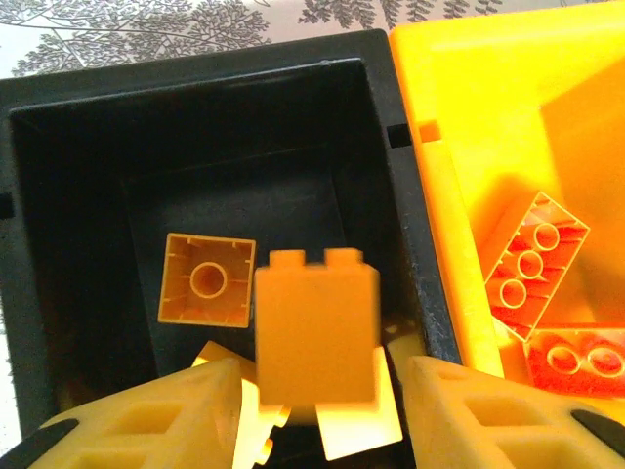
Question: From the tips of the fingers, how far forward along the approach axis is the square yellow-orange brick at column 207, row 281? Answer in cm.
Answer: Roughly 4.9 cm

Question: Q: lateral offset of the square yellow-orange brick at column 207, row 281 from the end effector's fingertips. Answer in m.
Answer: Left by 0.042 m

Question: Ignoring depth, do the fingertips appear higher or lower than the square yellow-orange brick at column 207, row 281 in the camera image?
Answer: Lower

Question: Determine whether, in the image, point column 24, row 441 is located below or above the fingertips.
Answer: Below

